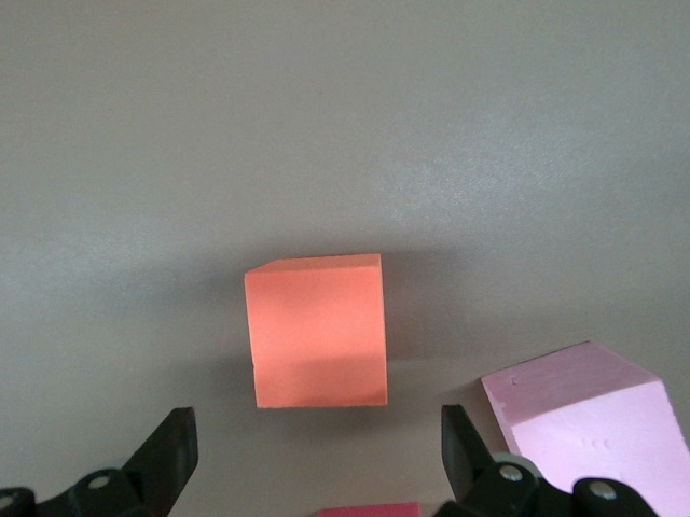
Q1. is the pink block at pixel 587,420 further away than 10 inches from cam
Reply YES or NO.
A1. NO

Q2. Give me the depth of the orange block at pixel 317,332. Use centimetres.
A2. 18.1 centimetres

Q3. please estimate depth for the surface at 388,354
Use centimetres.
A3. 23.7 centimetres

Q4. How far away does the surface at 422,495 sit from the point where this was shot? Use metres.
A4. 0.241 metres

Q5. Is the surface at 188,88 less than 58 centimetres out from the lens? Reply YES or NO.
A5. YES

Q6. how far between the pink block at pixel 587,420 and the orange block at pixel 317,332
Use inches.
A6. 4.6 inches

